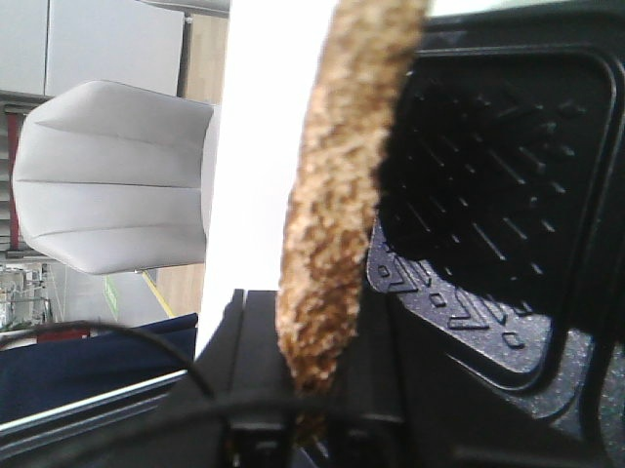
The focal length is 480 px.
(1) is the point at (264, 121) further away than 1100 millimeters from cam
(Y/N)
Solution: N
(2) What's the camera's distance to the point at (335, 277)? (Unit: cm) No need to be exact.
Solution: Approximately 8 centimeters
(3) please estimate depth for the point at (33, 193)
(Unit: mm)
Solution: Approximately 1232 millimeters
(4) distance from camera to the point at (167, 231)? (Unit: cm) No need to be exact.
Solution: Approximately 130 centimeters
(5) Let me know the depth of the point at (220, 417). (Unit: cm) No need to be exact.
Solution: Approximately 7 centimeters
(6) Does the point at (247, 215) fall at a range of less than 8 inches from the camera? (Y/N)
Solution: N
